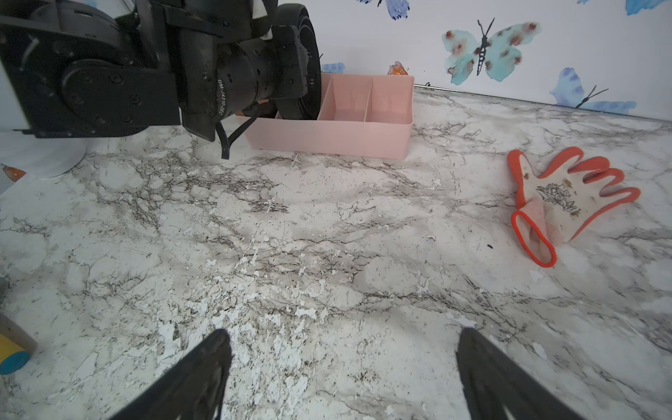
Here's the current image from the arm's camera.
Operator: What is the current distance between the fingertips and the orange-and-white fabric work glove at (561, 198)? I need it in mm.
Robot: 379 mm.
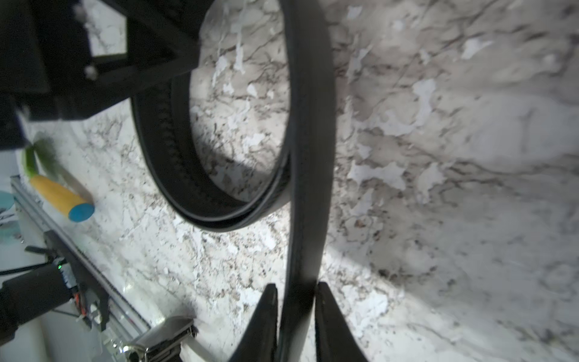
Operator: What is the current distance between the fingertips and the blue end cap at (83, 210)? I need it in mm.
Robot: 309 mm.
